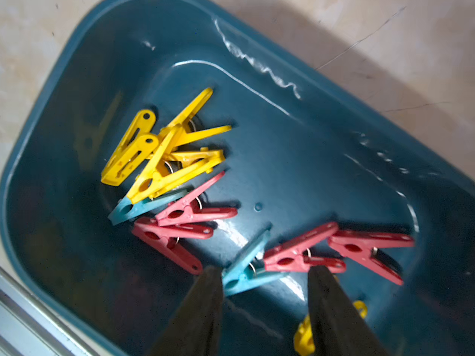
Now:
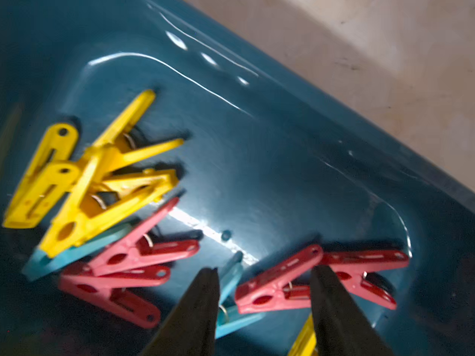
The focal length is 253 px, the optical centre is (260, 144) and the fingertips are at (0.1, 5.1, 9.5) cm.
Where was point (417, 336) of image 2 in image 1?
[424, 317]
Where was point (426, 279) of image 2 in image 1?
[430, 261]
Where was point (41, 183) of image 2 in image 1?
[132, 149]
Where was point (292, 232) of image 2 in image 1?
[313, 209]
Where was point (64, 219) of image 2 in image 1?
[144, 177]
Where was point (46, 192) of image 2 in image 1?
[133, 157]
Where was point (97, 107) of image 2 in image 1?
[171, 100]
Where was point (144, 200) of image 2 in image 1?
[201, 167]
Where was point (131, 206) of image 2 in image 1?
[191, 171]
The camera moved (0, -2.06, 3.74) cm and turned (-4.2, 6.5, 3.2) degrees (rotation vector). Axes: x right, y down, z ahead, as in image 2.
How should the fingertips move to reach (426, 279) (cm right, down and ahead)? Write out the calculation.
Match in image 1: (430, 261)
Lens distortion: small
Corrected for the turn = (430, 261) rotated by (4.2, -6.5, -3.2) degrees = (392, 225)
Shift in y = 225 - 279 = -54 px
Pixels from centre = 225 - 144 = 81 px
Depth = (focal length · move down - pixels from centre · move ahead) / shift = (253 · (-2.06) - 81 · 3.74) / (-54) = (-521.18 - 302.94) / (-54) = -824.12 / (-54) = 15.3 cm
Right of the camera ≈ 10.1 cm
Down from the camera ≈ 7.6 cm
Offset = (right, down, depth) - fingertips = (10.1, 7.6, 15.3) - (0.1, 5.1, 9.5) = (10.0, 2.5, 5.8) cm
Between the fingers? no
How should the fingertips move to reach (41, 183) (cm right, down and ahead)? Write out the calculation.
Match in image 1: (132, 149)
Lens distortion: small
Corrected for the turn = (132, 149) rotated by (4.2, -6.5, -3.2) degrees = (94, 139)
Shift in x = 94 - 41 = 53 px
Pixels from centre = 94 - 260 = -166 px
Depth = (focal length · move right - pixels from centre · move ahead) / shift = (253 · 0 - (-166) · 3.74) / 53 = (0 - (-620.84)) / 53 = 620.84 / 53 = 11.7 cm
Right of the camera = (x - centre x) · depth / focal length = (41 - 260) · 11.7 / 253 = -10.1 cm
Down from the camera = (y - centre y) · depth / focal length = (183 - 144) · 11.7 / 253 = 1.8 cm
Offset = (right, down, depth) - fingertips = (-10.1, 1.8, 11.7) - (0.1, 5.1, 9.5) = (-10.2, -3.3, 2.2) cm
Between the fingers? no
